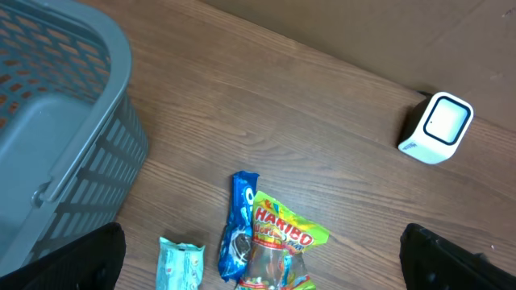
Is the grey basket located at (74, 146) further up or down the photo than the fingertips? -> up
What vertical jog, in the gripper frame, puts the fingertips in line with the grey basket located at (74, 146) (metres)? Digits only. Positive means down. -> 0.024
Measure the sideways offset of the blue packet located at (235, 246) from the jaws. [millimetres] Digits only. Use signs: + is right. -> -40
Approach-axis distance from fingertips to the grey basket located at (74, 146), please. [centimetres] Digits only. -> 12.6
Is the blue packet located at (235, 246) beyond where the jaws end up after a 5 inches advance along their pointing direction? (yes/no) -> yes
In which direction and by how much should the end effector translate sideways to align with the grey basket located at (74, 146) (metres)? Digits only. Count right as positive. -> -0.156
